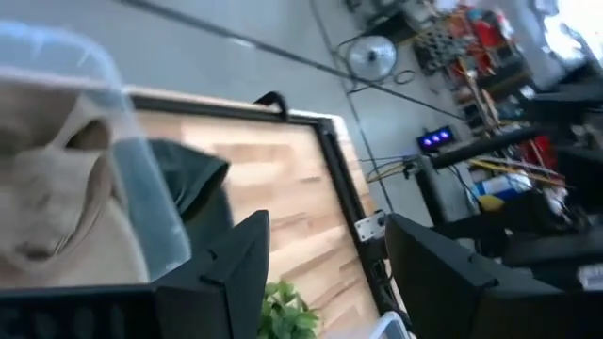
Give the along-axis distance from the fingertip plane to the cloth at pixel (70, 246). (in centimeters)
11.0 cm ahead.

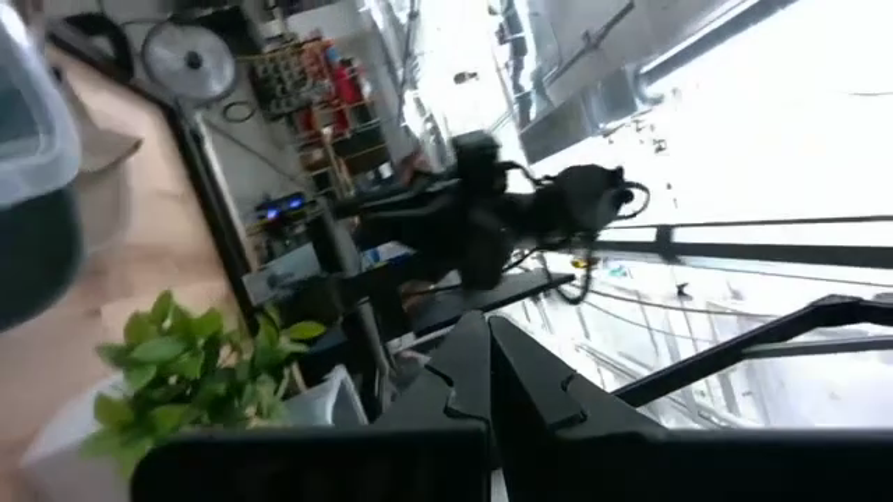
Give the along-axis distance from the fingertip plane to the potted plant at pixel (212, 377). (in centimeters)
15.3 cm ahead.

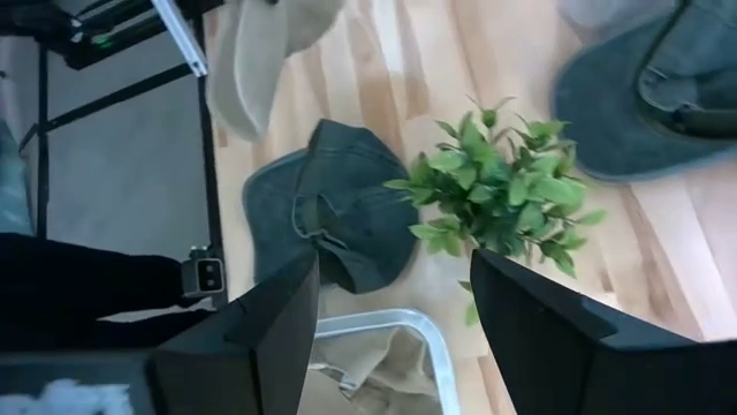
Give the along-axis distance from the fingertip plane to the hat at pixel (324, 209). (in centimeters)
33.4 cm ahead.

